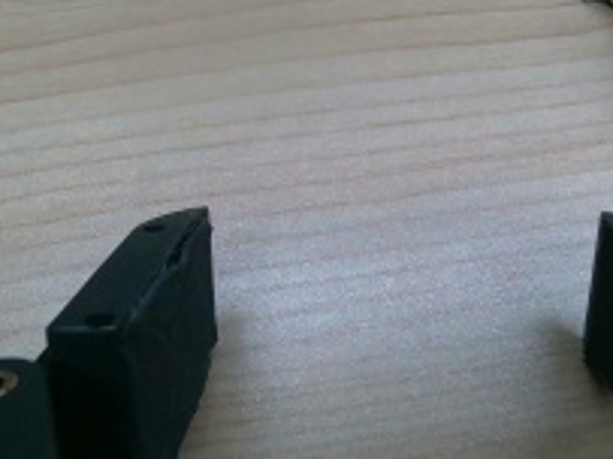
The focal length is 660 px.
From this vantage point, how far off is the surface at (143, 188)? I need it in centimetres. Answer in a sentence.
The z-distance from the camera to the surface at (143, 188) is 12.3 centimeters.
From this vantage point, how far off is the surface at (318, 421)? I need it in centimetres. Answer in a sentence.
The z-distance from the camera to the surface at (318, 421) is 10.1 centimeters.
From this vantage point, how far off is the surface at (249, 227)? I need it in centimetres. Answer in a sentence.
The z-distance from the camera to the surface at (249, 227) is 11.8 centimeters.
